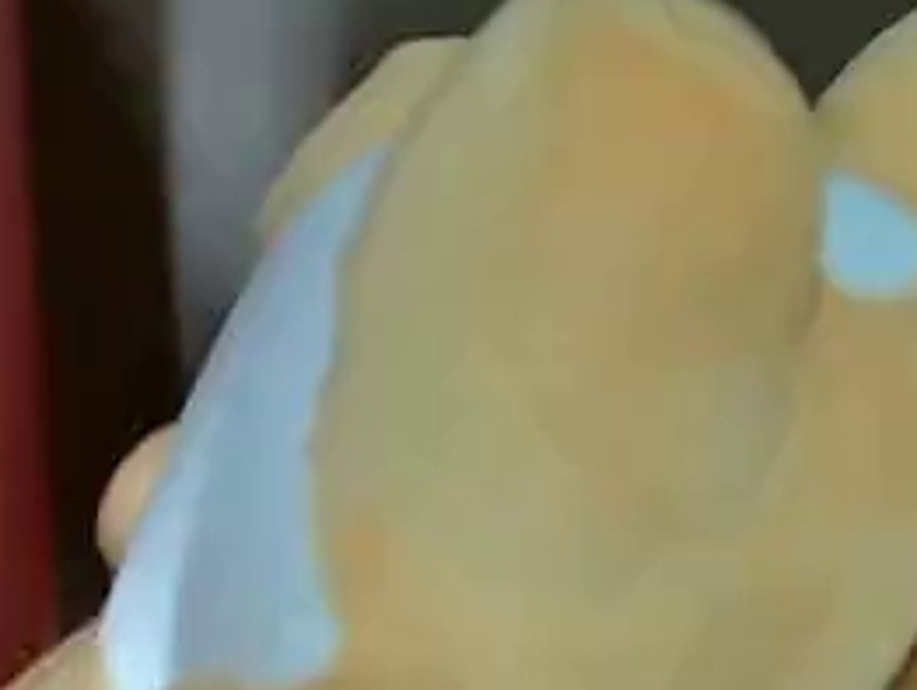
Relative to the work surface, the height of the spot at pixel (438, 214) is 15.9 centimetres.
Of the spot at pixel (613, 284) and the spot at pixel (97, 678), the spot at pixel (613, 284) is higher.
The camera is 30.3 centimetres above the work surface.
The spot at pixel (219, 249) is 0.0 centimetres above the work surface.
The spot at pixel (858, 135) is 5.9 centimetres above the work surface.
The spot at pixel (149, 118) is 0.0 centimetres above the work surface.
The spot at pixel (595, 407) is 16.8 centimetres above the work surface.
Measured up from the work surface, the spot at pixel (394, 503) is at 16.3 centimetres.
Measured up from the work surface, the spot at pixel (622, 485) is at 16.7 centimetres.
